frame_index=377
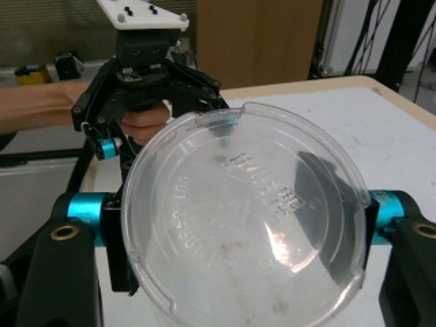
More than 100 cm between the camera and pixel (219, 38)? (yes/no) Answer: Yes.
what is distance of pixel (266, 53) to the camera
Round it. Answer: It's about 188 cm away.
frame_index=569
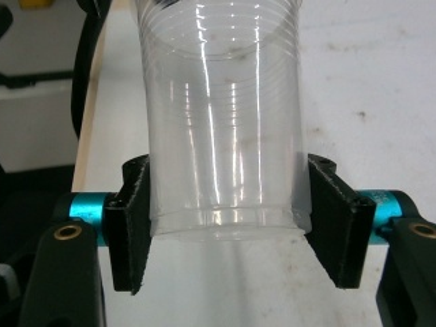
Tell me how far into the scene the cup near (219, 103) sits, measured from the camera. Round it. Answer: That's 9 cm.
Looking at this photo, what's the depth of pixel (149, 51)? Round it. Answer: Roughly 10 cm from the viewpoint.
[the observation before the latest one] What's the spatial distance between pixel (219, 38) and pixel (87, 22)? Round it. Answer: ~100 cm
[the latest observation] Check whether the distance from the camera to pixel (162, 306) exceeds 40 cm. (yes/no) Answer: No.
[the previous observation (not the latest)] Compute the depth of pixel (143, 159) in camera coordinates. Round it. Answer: Looks like 9 cm.
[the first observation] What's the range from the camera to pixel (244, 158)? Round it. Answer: I'd estimate 9 cm.
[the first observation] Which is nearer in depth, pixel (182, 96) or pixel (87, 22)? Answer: Pretty sure it's pixel (182, 96).
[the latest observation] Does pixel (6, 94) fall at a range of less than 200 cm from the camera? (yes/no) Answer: Yes.
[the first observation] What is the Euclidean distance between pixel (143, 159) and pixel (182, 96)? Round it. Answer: I'd say 20 cm.
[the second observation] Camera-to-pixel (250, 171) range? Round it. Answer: Looks like 9 cm.
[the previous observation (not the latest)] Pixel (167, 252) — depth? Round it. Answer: 8 cm or so.
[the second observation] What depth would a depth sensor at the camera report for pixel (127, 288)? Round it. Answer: 8 cm, roughly.
